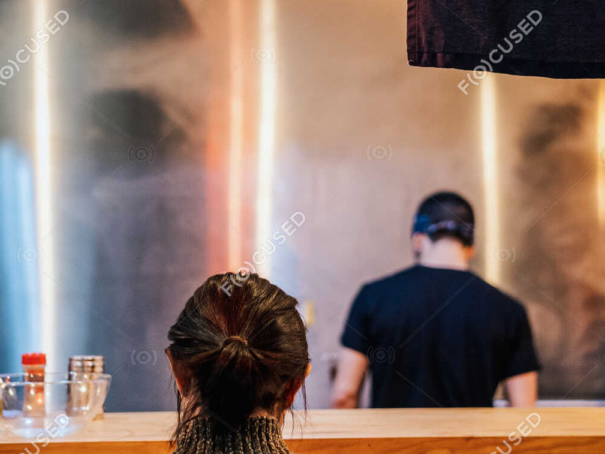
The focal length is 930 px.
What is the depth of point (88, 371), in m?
2.36
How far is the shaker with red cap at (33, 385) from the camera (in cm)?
226.0
